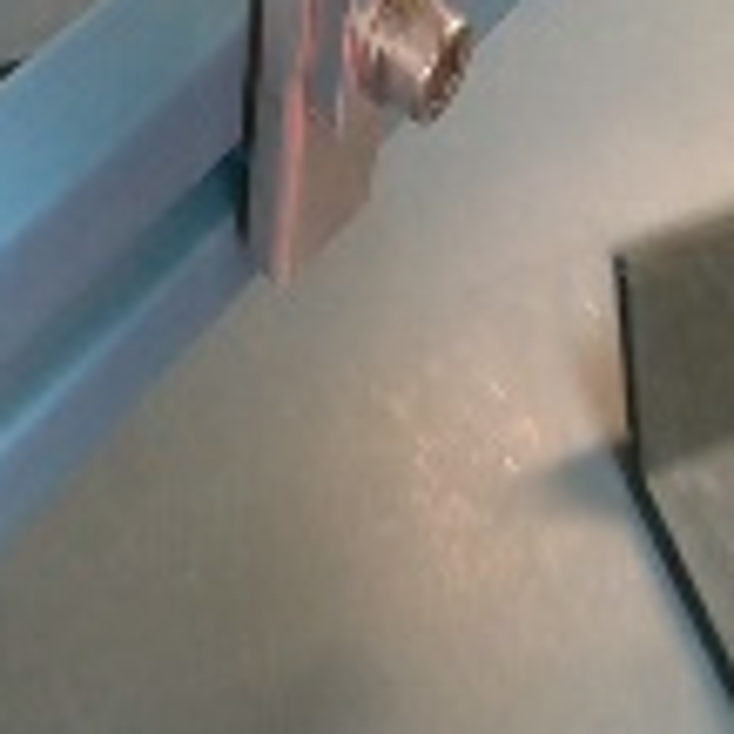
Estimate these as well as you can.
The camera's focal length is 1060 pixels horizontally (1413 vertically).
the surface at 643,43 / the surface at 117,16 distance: 236mm.
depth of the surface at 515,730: 234mm.
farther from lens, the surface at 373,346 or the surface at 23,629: The surface at 373,346.
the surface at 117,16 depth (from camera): 128mm.
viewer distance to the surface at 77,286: 122mm.
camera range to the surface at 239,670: 232mm.
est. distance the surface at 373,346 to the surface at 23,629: 102mm.
